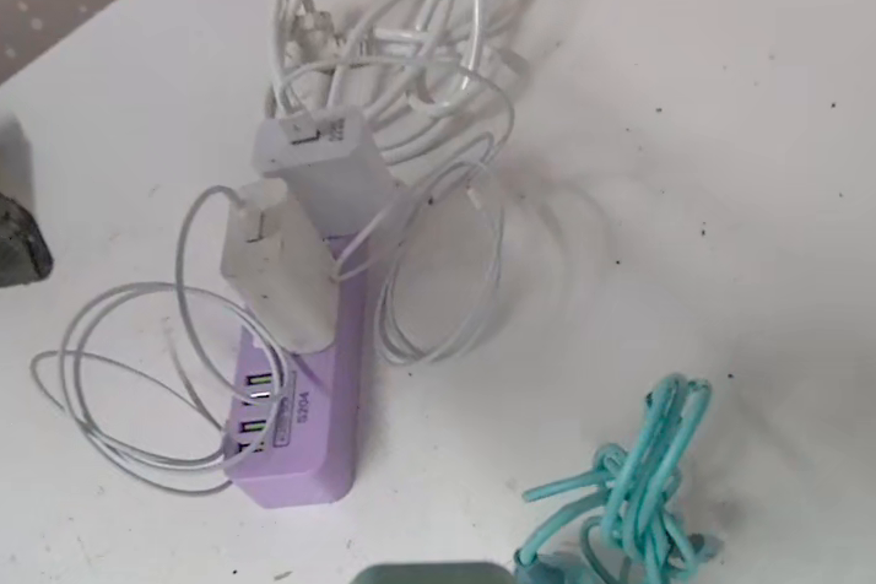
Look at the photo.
How far does the camera sit from the white plug near column 279, row 259?

32.5 cm.

Tell me the actual length of the white plug near column 279, row 259.

Maybe 6.9 cm.

camera to the purple power strip near column 295, row 469 distance pls

It's about 34.8 cm away.

